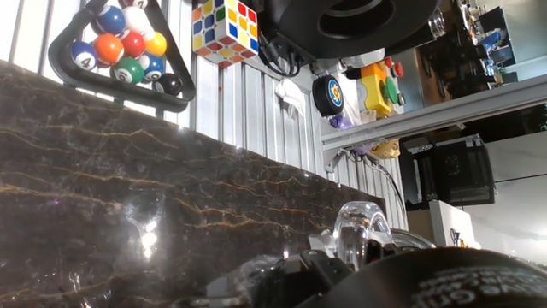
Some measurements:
[INFO] front-most of the spot at pixel (143, 115), the spot at pixel (482, 192): the spot at pixel (143, 115)
[INFO] distance from camera to the spot at pixel (41, 79): 11.7 in
[INFO] more distant of the spot at pixel (22, 187) / the spot at pixel (214, 101): the spot at pixel (214, 101)
[INFO] the spot at pixel (43, 252) distance from lens: 10.8 in
[INFO] the spot at pixel (371, 91) distance from viewpoint: 31.7 in
[INFO] the spot at pixel (22, 187)–the spot at pixel (371, 91) distance: 26.3 in
[INFO] dist the spot at pixel (43, 252) to the spot at pixel (143, 115): 5.8 in
